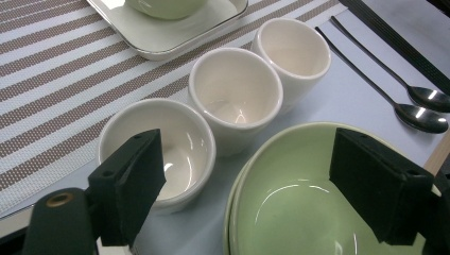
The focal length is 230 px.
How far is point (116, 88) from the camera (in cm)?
20.7
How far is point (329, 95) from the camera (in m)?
0.26
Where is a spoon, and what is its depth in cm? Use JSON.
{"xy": [417, 117], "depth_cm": 25.3}
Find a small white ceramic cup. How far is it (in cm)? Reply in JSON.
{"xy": [291, 46], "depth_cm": 21.1}
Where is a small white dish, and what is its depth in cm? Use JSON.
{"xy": [156, 37], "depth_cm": 23.6}
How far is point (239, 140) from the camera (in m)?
0.16
